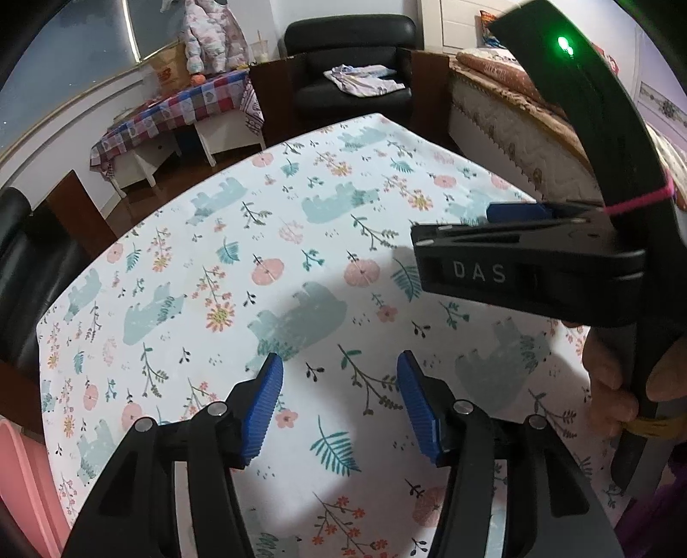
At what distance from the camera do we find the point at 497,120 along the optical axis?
622mm

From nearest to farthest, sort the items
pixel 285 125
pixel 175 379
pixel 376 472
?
pixel 376 472
pixel 175 379
pixel 285 125

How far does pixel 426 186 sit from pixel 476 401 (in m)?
0.177

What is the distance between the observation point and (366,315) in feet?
0.483

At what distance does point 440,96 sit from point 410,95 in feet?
0.496

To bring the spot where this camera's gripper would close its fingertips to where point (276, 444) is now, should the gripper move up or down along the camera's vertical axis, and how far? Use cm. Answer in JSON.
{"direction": "down", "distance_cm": 4.0}

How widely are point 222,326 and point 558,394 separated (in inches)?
8.07

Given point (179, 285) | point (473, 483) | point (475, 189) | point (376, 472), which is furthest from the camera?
point (475, 189)

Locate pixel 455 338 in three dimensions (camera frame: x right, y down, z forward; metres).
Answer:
(0.061, 0.025, 0.133)

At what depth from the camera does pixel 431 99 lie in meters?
0.924

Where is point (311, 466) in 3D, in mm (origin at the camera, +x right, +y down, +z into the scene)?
(-14, 81, 103)

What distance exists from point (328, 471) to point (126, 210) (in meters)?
1.981

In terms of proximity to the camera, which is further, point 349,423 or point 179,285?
point 179,285

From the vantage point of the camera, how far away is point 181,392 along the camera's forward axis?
12.7 centimetres

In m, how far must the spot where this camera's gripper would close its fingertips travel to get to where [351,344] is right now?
0.011

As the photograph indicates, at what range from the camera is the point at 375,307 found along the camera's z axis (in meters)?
0.149

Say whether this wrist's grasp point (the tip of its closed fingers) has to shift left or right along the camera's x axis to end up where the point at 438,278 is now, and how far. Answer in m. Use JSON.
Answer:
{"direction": "right", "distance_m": 0.038}

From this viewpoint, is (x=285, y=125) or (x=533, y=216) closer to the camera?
(x=533, y=216)

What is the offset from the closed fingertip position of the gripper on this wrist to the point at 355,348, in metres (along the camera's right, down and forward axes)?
(0.007, -0.005, 0.006)

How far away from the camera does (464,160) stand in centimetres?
22.6

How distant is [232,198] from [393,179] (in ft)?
0.495

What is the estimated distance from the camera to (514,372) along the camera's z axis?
4.58 inches

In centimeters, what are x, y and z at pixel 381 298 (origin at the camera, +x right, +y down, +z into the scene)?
(2.2, 0.4, 15.2)

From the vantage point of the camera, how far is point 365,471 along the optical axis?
0.100 metres

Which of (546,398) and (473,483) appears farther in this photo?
(546,398)

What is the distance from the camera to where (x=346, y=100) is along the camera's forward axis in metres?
0.944

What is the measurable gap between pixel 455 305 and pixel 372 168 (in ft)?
0.523
